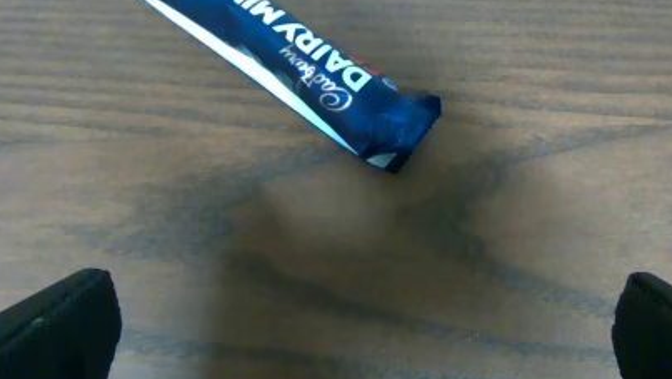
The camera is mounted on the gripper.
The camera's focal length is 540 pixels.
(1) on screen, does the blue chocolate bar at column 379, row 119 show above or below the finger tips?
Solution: above
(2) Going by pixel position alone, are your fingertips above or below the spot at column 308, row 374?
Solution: above
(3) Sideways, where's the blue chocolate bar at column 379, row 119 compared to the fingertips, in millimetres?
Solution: 7 mm to the right
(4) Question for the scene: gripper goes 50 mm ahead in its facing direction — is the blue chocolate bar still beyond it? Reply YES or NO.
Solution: YES
